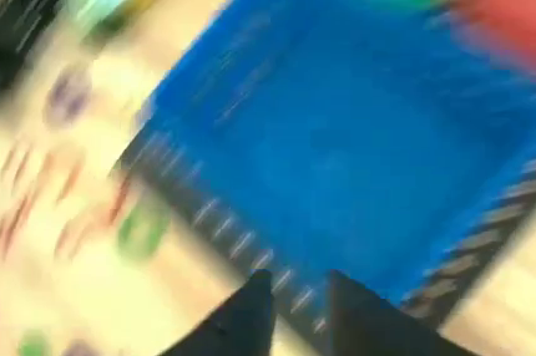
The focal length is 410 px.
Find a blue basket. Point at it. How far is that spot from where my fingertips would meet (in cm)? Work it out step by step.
Where the fingertips would meet: at (306, 285), depth ≈ 10.9 cm
Blue basket: at (349, 147), depth ≈ 22.2 cm
Forward = object depth - fingertip depth = 22.2 - 10.9 = 11.3 cm
Right of the fingertips ≈ 3.5 cm
Down from the fingertips ≈ -5.7 cm
Straight-line distance = sqrt(forward^2 + right^2 + down^2) = sqrt(11.3^2 + 3.5^2 + (-5.7)^2) = 13.1 cm
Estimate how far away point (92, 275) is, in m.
0.43
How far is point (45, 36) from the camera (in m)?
0.51
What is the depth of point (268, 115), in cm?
23.9
